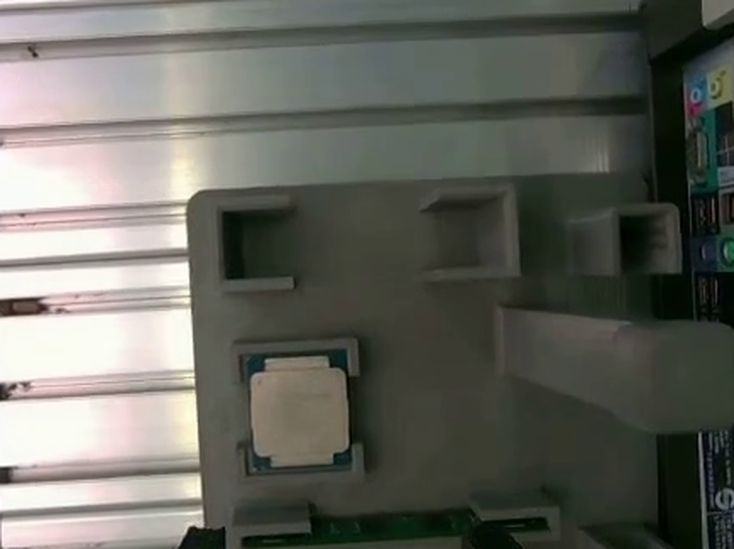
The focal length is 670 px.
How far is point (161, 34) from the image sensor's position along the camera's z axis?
0.309m

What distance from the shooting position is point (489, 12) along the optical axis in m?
0.327

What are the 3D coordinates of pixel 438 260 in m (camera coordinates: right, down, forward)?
(0.033, -0.006, 0.317)

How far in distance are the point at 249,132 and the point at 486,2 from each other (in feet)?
0.421

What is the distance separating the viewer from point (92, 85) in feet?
0.998

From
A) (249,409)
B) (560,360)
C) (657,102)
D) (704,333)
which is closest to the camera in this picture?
(704,333)

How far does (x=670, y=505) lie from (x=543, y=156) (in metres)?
0.176

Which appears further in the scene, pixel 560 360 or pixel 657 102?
pixel 657 102

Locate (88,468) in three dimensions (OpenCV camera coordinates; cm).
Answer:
(-13.2, 9.2, 30.4)

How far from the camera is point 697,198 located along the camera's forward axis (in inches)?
12.33

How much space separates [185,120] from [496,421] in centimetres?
20.4

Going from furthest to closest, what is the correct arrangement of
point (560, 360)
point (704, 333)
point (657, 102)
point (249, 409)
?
point (657, 102) → point (249, 409) → point (560, 360) → point (704, 333)

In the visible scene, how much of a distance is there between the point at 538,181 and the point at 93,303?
217mm

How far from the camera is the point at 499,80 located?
1.072 ft

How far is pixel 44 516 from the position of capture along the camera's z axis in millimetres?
302

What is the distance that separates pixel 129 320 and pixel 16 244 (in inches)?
2.53

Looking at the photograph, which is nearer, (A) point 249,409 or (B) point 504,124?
(A) point 249,409

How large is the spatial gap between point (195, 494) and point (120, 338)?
0.269 ft

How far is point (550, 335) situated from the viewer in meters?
0.256

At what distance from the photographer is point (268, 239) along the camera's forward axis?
30.7cm

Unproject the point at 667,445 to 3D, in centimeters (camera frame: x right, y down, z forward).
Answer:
(14.0, 8.0, 32.4)

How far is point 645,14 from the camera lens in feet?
1.047

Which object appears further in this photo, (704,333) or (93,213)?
(93,213)
